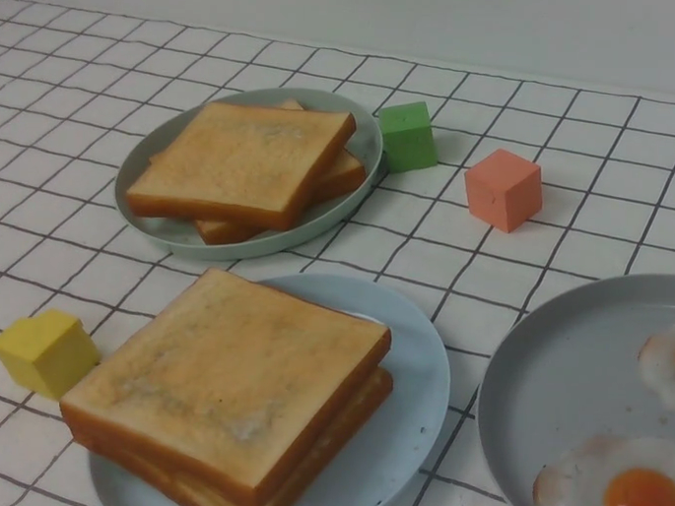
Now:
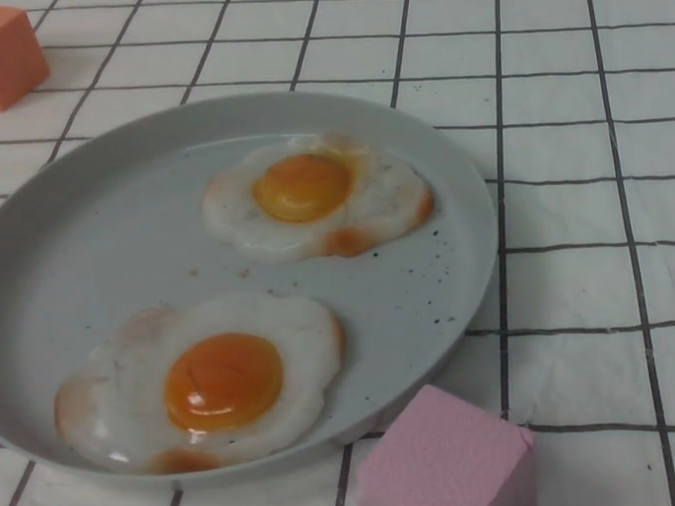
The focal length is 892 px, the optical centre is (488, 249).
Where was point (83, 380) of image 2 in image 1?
[554, 473]
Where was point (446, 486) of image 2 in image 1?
out of view
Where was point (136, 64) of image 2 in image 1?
[602, 213]
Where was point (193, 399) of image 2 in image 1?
out of view
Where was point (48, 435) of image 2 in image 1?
[528, 502]
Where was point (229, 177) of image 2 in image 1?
[662, 339]
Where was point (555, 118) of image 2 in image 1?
out of view
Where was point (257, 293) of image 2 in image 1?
[673, 443]
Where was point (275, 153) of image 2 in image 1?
out of view
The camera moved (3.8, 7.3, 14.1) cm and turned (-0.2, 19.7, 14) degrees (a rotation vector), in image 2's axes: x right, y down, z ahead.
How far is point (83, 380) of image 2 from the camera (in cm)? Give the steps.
Match in image 1: (554, 473)
Lens distortion: small
Corrected for the turn = (554, 473) rotated by (0.2, -19.7, -14) degrees = (299, 490)
Disparity in x = 299 − 83 = 216 px
Pixels from centre = 299 − 488 = -189 px
Depth = (focal length × move right − pixels from centre × move ahead) / disparity = (892 × 3.8 − (-189) × 14.1) / 216 = (3389.6 − (-2664.9)) / 216 = 6054.5 / 216 = 28.0 cm
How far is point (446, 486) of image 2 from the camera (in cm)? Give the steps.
Match in image 1: out of view, so can't triangulate
Depth by eye ≈ 22.3 cm
